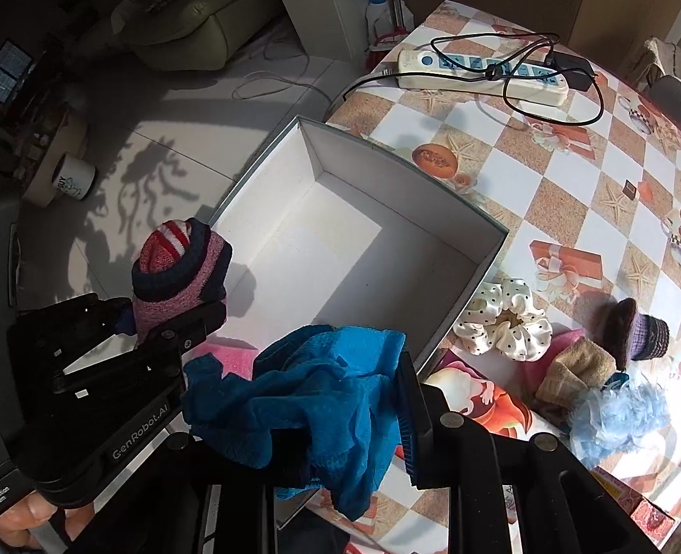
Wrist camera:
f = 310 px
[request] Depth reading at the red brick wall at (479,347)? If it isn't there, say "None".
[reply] None
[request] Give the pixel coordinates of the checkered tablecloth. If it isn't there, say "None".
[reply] (586,180)
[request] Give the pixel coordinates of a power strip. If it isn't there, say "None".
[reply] (481,72)
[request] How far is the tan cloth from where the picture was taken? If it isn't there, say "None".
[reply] approx. 20.0 centimetres
